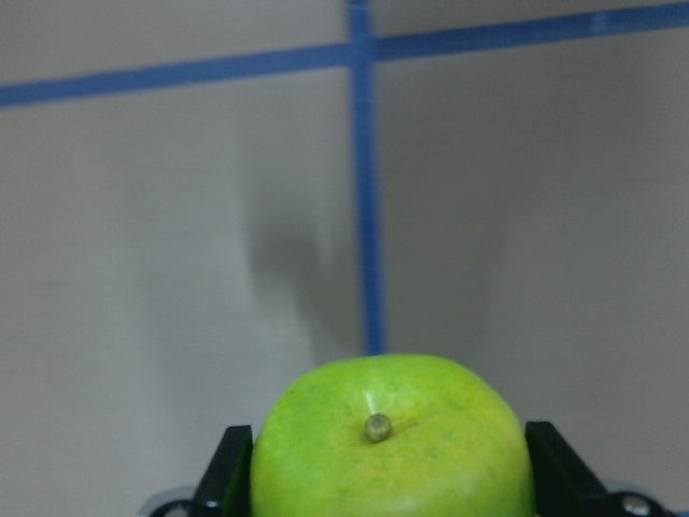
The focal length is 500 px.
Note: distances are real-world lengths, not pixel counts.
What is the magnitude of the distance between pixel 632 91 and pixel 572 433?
0.16 m

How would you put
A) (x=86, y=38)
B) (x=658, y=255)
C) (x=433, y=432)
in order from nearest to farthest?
1. (x=433, y=432)
2. (x=86, y=38)
3. (x=658, y=255)

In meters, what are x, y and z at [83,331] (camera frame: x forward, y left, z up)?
(0.233, 0.124, -0.034)

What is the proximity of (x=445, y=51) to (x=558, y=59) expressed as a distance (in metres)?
0.05

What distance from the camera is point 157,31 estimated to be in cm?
20.6

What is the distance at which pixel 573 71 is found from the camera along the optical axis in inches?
8.33

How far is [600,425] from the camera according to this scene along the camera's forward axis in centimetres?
24.6

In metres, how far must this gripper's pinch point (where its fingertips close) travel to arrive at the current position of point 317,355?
0.08

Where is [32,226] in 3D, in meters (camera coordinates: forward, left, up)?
(0.222, 0.142, 0.014)

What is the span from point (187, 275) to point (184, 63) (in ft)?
0.30

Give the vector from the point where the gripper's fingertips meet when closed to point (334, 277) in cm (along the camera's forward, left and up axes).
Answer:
(6.8, 1.9, 4.9)

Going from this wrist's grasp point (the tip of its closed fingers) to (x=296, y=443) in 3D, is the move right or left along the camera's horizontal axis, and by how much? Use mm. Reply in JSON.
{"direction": "left", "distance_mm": 26}

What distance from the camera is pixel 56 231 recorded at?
0.22 meters

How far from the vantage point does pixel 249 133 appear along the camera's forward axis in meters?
0.21

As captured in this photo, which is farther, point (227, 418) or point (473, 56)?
point (227, 418)

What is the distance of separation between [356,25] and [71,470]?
25.0cm

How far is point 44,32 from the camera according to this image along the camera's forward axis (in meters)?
0.20

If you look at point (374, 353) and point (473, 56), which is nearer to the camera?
point (473, 56)

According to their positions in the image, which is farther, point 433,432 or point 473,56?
point 473,56

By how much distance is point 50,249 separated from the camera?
0.23 meters

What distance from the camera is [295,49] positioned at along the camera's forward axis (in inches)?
8.19

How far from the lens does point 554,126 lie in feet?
0.71

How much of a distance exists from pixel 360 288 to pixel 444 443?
0.366ft

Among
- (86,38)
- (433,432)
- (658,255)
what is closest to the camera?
(433,432)

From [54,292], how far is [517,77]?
0.23 m

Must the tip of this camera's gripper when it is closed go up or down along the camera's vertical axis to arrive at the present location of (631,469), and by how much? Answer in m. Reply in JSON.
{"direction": "down", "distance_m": 0.049}

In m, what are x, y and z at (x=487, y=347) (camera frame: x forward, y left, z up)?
(0.237, -0.066, -0.043)
